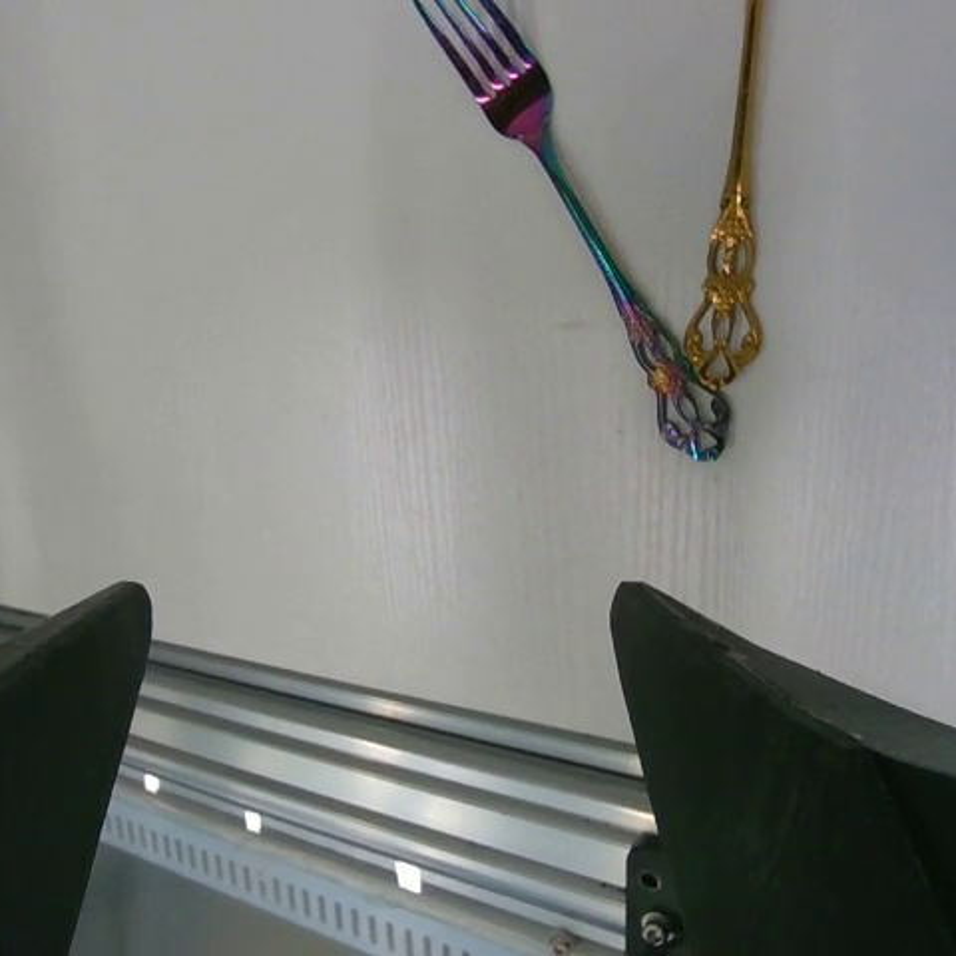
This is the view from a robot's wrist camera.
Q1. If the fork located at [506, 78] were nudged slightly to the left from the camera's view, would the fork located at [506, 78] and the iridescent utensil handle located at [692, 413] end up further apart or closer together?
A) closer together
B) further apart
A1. B) further apart

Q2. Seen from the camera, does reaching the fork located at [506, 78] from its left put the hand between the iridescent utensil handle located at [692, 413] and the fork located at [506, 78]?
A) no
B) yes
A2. A) no

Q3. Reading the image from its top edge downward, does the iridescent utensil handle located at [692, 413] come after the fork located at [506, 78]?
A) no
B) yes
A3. B) yes

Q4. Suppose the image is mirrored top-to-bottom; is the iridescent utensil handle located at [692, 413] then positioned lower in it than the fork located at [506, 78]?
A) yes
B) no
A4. B) no

